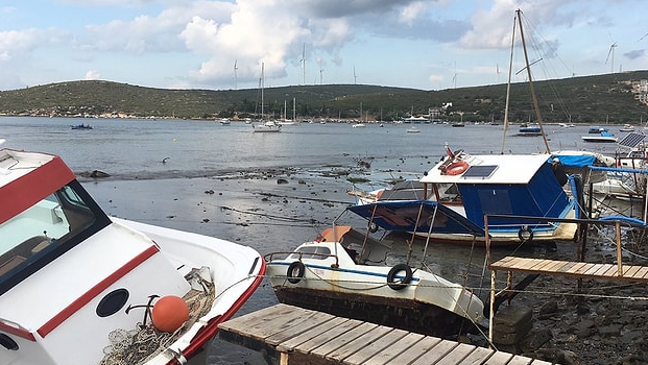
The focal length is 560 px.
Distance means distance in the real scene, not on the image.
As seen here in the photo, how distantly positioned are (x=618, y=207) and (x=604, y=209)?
4586mm

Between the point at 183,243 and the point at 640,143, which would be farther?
the point at 640,143

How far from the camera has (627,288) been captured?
13.7 metres

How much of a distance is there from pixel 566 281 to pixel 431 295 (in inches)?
251

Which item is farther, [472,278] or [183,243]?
[472,278]

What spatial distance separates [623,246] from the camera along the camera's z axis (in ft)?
61.9

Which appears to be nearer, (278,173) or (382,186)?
(382,186)

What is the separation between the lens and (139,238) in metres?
8.26

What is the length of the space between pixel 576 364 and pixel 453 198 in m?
10.2

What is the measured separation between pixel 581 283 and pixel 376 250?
507cm

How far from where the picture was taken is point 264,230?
2257 centimetres

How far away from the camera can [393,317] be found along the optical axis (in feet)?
34.9

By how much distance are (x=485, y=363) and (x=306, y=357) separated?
6.36 feet

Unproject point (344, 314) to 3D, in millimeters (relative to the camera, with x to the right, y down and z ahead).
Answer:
(423, 2671, 11326)

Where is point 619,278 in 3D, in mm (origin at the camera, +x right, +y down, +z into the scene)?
(4671, 1527, 8765)

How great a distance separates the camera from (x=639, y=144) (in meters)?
36.9

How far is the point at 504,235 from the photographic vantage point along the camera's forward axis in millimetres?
18454

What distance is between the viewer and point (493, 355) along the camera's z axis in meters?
6.11

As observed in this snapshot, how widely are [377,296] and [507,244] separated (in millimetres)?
9398

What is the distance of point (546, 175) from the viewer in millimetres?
18075

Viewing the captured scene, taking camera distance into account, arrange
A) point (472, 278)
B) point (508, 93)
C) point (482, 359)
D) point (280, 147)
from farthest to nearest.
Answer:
point (280, 147)
point (508, 93)
point (472, 278)
point (482, 359)

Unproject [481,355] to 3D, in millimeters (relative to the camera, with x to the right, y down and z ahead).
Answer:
(1741, 1909, 6147)

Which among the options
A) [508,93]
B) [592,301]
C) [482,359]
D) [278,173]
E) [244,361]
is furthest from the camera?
[278,173]
